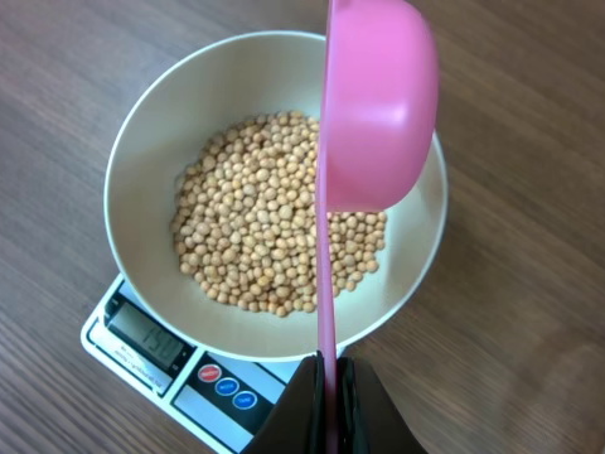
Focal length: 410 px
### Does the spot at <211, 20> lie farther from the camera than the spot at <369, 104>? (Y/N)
Y

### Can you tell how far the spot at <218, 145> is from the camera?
Somewhere near 259 millimetres.

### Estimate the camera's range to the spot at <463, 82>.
Its depth is about 312 millimetres.

